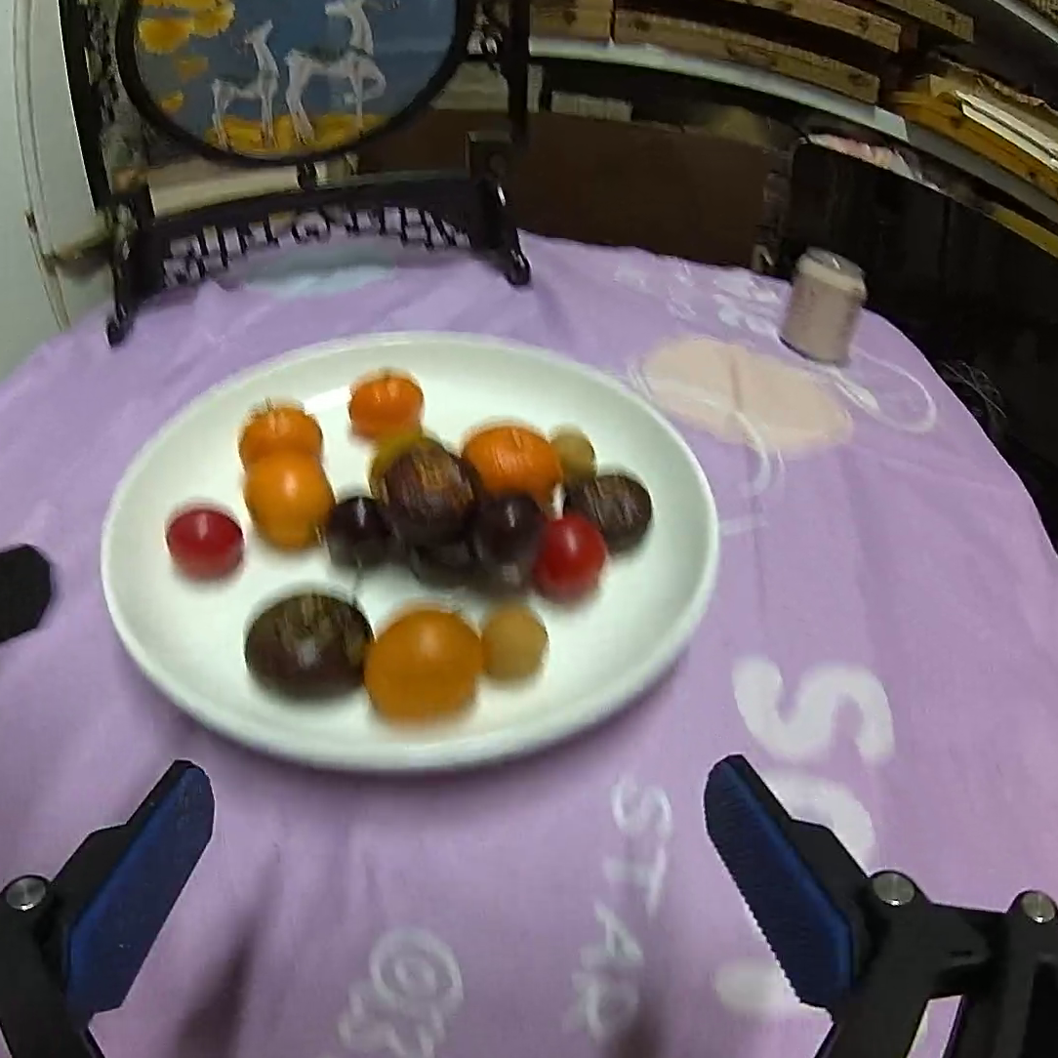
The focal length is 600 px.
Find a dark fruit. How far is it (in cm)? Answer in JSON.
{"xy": [305, 646], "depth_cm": 18.7}
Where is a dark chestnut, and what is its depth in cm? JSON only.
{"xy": [360, 536], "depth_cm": 22.7}
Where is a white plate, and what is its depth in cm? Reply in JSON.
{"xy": [181, 629], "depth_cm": 21.0}
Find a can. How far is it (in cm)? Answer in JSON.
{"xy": [826, 303], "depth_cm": 38.3}
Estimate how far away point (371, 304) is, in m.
0.456
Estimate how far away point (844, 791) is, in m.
0.178
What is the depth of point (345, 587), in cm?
23.6
